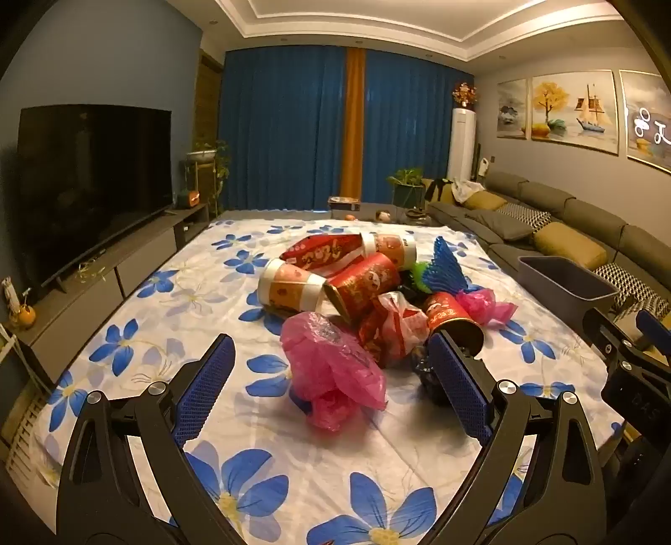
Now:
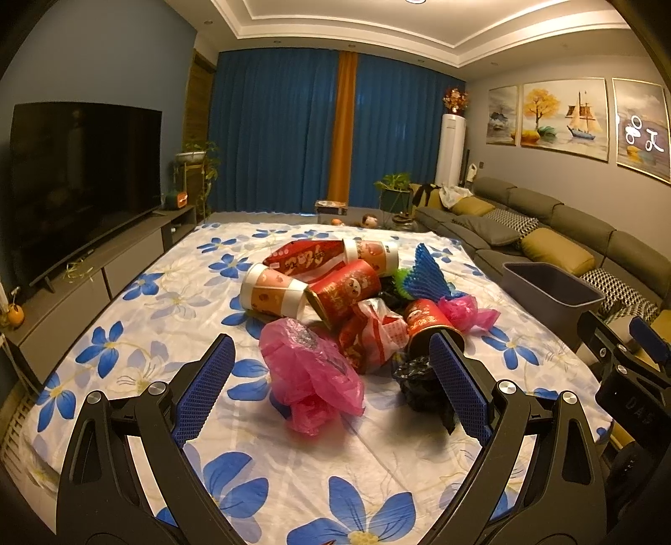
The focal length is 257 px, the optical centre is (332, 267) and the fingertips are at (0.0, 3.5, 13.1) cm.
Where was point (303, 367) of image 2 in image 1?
[325, 361]
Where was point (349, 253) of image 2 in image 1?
[367, 246]
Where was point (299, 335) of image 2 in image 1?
[322, 328]
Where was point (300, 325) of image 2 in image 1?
[323, 319]
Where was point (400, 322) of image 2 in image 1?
[420, 315]
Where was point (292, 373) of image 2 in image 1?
[313, 368]
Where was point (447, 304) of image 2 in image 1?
[465, 298]
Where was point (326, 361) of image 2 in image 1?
[349, 354]
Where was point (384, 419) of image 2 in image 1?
[405, 413]
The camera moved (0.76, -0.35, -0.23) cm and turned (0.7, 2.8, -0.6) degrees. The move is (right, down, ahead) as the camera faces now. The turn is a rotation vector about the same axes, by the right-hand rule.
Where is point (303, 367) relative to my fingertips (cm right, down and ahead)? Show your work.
In image 1: (325, 361)
Lens distortion: small
With the camera's turn undone = (325, 361) rotated by (-0.7, -2.8, 0.6) degrees = (311, 365)
Disparity in x = 311 - 303 = 8 px, too small to triangulate
Estimated depth ≈ 20.4 cm
Right of the camera ≈ -2.4 cm
Down from the camera ≈ 8.5 cm
Offset = (right, down, depth) - fingertips = (-2.4, 8.5, 20.4) - (0.0, 3.5, 13.1) = (-2.4, 5.0, 7.3) cm
Between the fingers? no
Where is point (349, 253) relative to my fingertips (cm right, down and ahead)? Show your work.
In image 1: (367, 246)
Lens distortion: small
With the camera's turn undone = (367, 246) rotated by (-0.7, -2.8, 0.6) degrees = (354, 250)
Disparity in x = 354 - 349 = 5 px, too small to triangulate
Estimated depth ≈ 37.5 cm
Right of the camera = (x - centre x) × depth / focal length = (349 - 332) × 37.5 / 257 = 2.5 cm
Down from the camera = (y - centre y) × depth / focal length = (253 - 267) × 37.5 / 257 = -2.0 cm
Offset = (right, down, depth) - fingertips = (2.5, -2.0, 37.5) - (0.0, 3.5, 13.1) = (2.5, -5.5, 24.4) cm
Between the fingers? no
